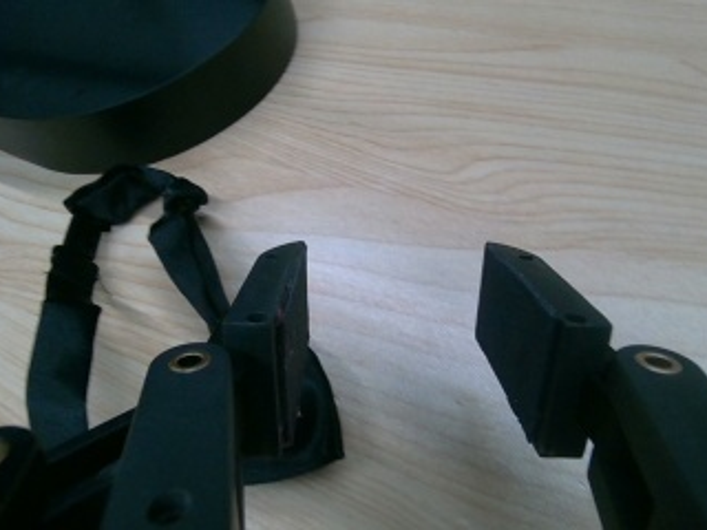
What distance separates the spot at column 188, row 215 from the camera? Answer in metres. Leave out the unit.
0.142
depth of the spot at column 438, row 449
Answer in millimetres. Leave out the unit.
123
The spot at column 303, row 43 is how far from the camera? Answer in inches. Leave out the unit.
8.9
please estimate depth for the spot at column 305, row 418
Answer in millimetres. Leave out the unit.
122
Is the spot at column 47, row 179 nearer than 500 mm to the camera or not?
yes
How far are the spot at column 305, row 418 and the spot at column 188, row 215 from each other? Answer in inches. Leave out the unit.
2.7
